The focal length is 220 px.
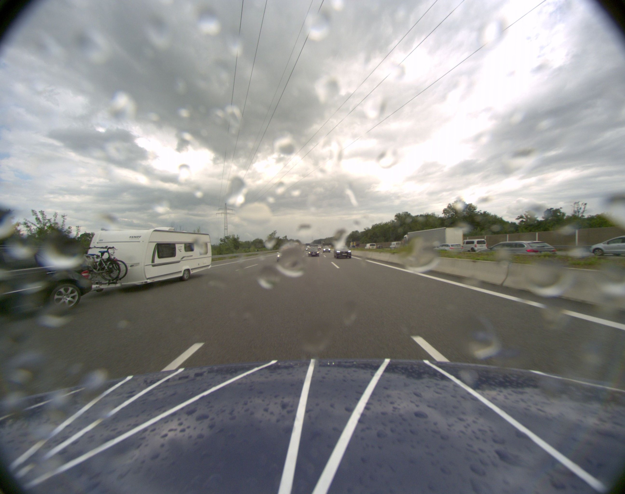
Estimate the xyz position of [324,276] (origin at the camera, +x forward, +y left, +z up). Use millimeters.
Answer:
(12091, -617, -1494)

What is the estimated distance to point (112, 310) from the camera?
6.36 metres

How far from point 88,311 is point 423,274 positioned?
13.8 meters

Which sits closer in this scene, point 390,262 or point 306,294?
point 306,294

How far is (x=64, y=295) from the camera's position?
5.87 metres

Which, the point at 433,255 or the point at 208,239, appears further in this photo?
the point at 433,255

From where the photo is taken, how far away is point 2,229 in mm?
13604

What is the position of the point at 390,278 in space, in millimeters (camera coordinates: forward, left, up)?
(10694, -3715, -1423)

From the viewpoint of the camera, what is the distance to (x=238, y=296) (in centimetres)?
770

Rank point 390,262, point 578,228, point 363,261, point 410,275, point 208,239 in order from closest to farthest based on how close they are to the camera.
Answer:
point 410,275, point 208,239, point 390,262, point 363,261, point 578,228

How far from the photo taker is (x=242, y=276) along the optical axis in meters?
13.2

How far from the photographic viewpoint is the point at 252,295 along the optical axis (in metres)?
7.76

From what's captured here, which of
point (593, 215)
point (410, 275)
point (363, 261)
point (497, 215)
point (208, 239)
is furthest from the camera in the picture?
point (497, 215)

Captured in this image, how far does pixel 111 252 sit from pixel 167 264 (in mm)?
1893

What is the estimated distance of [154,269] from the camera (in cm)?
893

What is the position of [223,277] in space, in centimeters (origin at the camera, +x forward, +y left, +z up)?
(1263, 519, -164)

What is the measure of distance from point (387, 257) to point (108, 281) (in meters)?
18.7

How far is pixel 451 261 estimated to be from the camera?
35.3 ft

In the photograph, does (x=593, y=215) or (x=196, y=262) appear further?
(x=593, y=215)

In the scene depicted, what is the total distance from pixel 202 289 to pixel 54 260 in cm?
425

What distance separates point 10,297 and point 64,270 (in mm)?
1257

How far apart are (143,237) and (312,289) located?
23.6 feet

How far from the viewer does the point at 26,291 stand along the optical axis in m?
5.11
